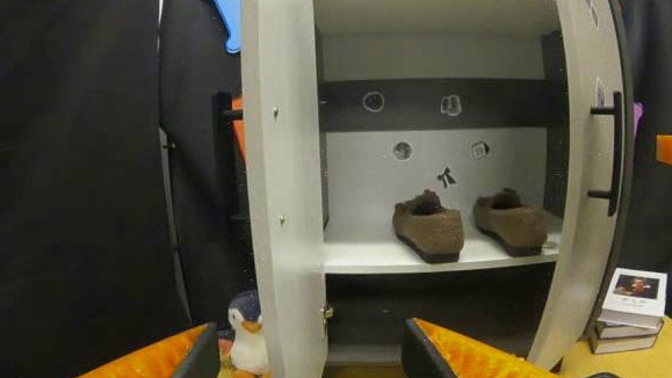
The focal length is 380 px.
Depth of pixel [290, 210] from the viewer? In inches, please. 13.9
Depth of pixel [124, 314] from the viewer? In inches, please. 34.9
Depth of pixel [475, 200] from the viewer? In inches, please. 31.7
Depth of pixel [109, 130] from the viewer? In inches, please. 32.5
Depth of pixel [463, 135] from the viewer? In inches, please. 30.5
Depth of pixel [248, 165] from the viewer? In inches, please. 10.9
